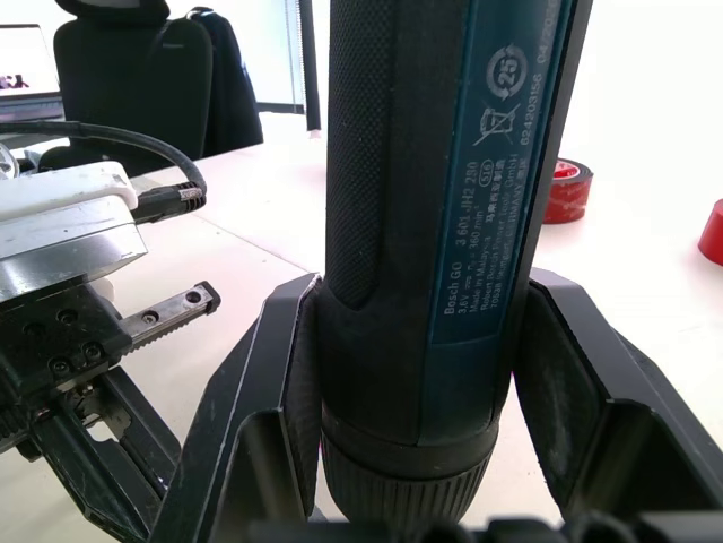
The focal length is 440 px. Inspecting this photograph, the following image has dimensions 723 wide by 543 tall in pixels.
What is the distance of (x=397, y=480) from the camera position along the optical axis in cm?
8.2

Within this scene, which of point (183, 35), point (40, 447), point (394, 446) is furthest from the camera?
point (183, 35)

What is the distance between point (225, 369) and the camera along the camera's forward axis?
0.065m

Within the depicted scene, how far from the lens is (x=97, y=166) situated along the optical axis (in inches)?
4.31

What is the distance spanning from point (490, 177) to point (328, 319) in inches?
1.38

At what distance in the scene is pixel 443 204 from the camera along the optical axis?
2.37 inches

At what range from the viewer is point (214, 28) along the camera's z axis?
967 millimetres

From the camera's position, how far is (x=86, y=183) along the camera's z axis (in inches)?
4.17

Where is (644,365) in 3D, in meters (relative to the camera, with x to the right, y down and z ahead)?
(0.040, 0.014, 0.061)

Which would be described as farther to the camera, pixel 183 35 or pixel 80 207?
pixel 183 35

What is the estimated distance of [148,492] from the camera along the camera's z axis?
12.8cm

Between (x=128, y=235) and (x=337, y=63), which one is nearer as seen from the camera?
(x=337, y=63)

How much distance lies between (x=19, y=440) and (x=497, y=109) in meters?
0.166

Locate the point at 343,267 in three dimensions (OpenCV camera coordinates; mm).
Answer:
(-3, 0, 70)

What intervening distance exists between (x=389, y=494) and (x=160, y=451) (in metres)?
0.085

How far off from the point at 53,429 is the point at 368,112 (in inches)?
5.34

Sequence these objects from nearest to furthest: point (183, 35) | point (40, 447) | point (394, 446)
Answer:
point (394, 446)
point (40, 447)
point (183, 35)

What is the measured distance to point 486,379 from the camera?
7.6 cm

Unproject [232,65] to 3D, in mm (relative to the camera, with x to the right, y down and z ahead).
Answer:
(-293, -460, 1006)

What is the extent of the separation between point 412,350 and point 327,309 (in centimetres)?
1.6

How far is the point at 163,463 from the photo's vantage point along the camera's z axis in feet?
0.437

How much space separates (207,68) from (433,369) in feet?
3.393

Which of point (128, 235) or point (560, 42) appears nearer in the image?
point (560, 42)
